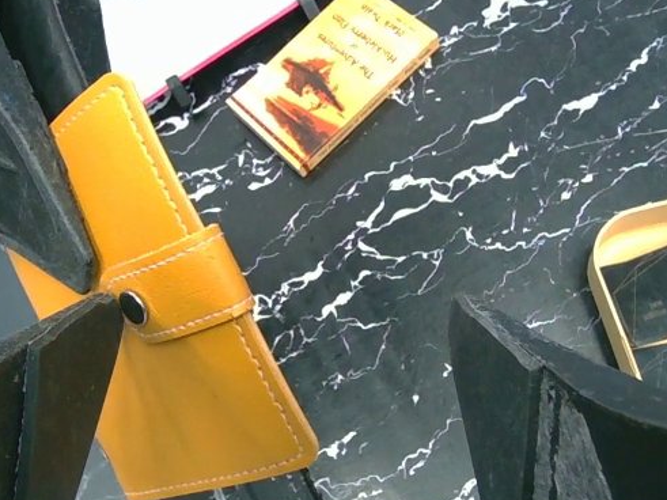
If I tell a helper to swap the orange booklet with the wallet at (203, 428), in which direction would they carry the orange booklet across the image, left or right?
left
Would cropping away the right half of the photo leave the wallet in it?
yes
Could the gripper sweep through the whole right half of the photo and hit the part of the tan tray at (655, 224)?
yes
